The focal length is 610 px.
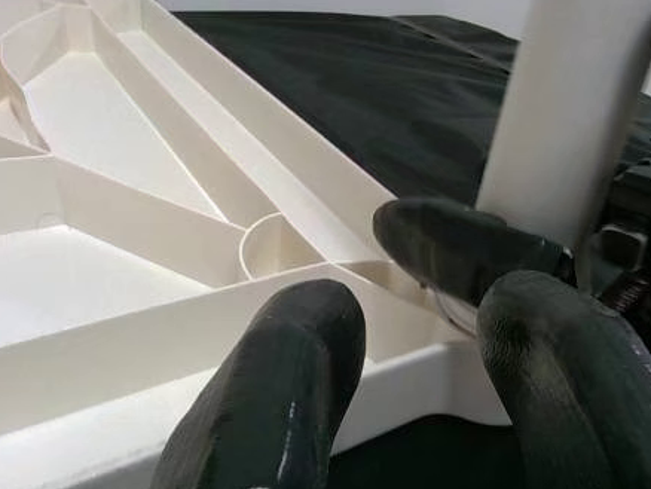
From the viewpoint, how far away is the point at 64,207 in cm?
23.7

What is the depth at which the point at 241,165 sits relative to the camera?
0.870 ft

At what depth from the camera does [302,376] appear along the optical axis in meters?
0.068

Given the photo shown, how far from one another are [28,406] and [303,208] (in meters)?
0.133

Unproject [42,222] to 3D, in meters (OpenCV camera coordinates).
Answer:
(-0.106, -0.008, 0.237)

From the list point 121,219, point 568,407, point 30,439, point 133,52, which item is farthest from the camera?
point 133,52

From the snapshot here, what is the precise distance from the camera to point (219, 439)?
6.1 centimetres

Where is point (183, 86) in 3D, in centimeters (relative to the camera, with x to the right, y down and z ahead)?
(-8.3, -9.2, 36.5)

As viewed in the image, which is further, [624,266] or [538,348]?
[624,266]

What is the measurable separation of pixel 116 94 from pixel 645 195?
1.003 ft

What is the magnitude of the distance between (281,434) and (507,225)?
0.121 m

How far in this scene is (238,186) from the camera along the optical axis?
262mm

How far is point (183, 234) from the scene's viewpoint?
0.220m

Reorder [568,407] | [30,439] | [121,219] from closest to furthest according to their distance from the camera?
[568,407] → [30,439] → [121,219]

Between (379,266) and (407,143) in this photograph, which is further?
(407,143)

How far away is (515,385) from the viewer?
84 millimetres

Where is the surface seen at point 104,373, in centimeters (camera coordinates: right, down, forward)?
(-5.7, 3.4, 16.2)

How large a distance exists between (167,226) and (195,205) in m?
0.048

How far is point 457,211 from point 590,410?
0.114m

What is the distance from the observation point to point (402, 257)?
183 mm

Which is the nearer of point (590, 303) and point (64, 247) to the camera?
point (590, 303)

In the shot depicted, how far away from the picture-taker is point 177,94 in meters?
0.353

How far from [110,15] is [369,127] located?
0.197m
